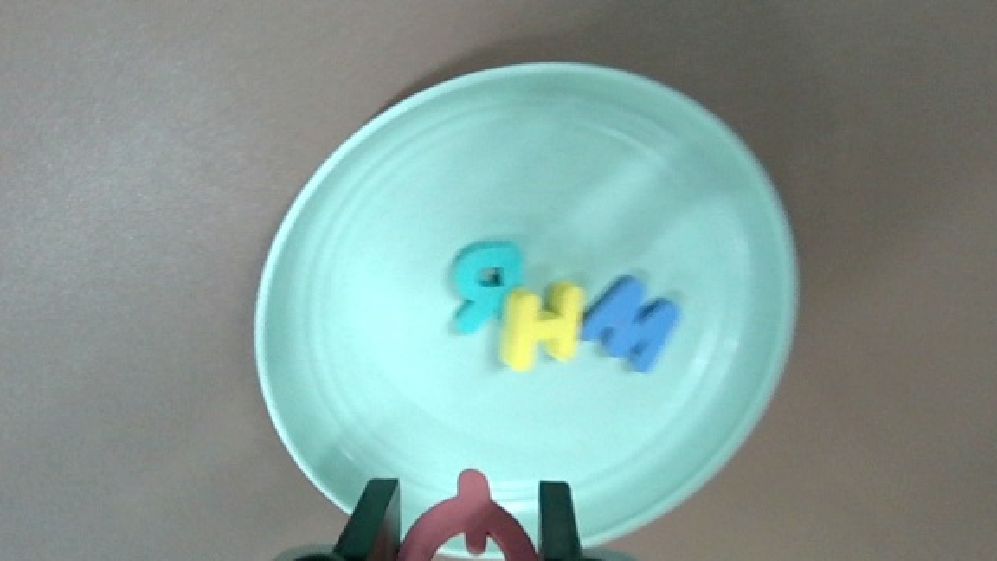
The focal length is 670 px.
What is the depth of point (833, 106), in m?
0.256
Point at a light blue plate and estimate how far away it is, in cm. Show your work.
Location: (591, 165)
Endpoints: (264, 273), (793, 324)
Size in pixels = √((793 - 264)² + (324 - 273)²) = 531 px
Actual size ≈ 19.6 cm
Depth = focal length · actual size / size in pixels = 670 · 19.6 / 531 = 24.7 cm
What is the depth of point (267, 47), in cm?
21.6
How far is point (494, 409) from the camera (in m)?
0.278
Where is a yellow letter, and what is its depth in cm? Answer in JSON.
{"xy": [528, 324], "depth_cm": 24.8}
